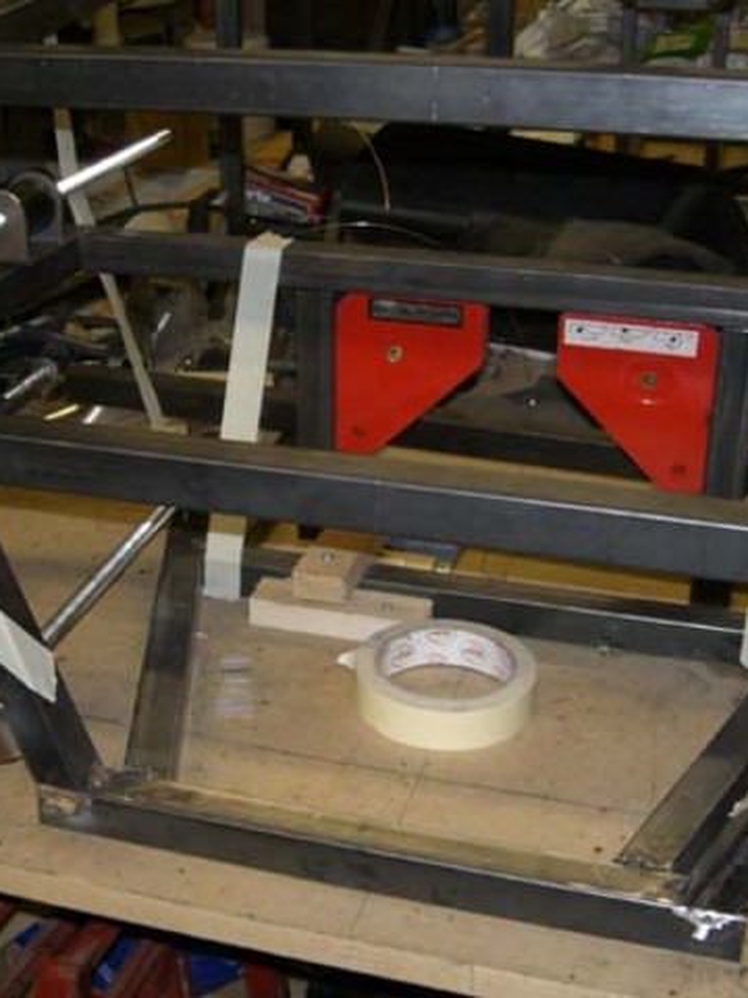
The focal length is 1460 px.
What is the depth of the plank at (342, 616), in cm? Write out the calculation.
Edge pixels: (252, 592), (431, 616)
Actual size across the line of sight: about 11.3 cm
Size in pixels = sqrt((431 - 252)^2 + (616 - 592)^2) = 181 px
Distance from the camera = focal length * actual size / size in pixels = 1460 * 11.3 / 181 = 91.1 cm
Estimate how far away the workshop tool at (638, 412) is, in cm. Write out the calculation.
Edge pixels: (658, 321), (658, 487)
Actual size across the line of sight: about 10.7 cm
Size in pixels = 487 - 321 = 166 px
Distance from the camera = focal length * actual size / size in pixels = 1460 * 10.7 / 166 = 94.1 cm
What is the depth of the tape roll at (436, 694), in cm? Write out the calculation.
Edge pixels: (337, 661), (536, 661)
Actual size across the line of sight: about 11.2 cm
Size in pixels = 536 - 337 = 199 px
Distance from the camera = focal length * actual size / size in pixels = 1460 * 11.2 / 199 = 82.2 cm
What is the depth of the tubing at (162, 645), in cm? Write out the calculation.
Edge pixels: (193, 511), (148, 778)
Actual size across the line of sight: about 15.9 cm
Size in pixels = sqrt((193 - 148)^2 + (778 - 511)^2) = 271 px
Distance from the camera = focal length * actual size / size in pixels = 1460 * 15.9 / 271 = 85.7 cm
